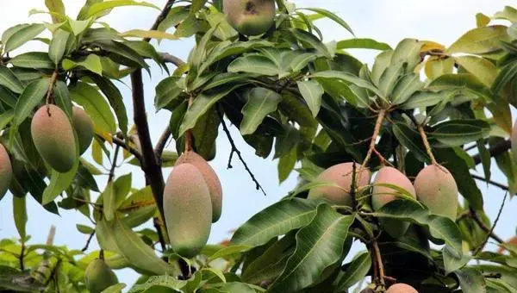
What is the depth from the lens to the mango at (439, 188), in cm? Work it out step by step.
Edges: (436, 163), (436, 214)
Physical size across the view ≈ 7.2 cm
Size in the image = 214 − 163 = 51 px
Focal length ≈ 3030 px
Distance = focal length × physical size ÷ size in the image = 3030 × 7.2 ÷ 51 = 427.8 cm
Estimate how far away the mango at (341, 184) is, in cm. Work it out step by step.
Edges: (313, 182), (369, 182)
Physical size across the view ≈ 7.9 cm
Size in the image = 369 − 313 = 56 px
Distance = focal length × physical size ÷ size in the image = 3030 × 7.9 ÷ 56 = 427.4 cm
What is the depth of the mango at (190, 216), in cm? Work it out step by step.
Edges: (187, 163), (187, 257)
Physical size across the view ≈ 12.8 cm
Size in the image = 257 − 163 = 94 px
Distance = focal length × physical size ÷ size in the image = 3030 × 12.8 ÷ 94 = 412.6 cm
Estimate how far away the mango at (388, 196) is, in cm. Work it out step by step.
Edges: (399, 170), (386, 231)
Physical size across the view ≈ 8.7 cm
Size in the image = √((399 − 386)² + (231 − 170)²) = 62 px
Distance = focal length × physical size ÷ size in the image = 3030 × 8.7 ÷ 62 = 425.2 cm
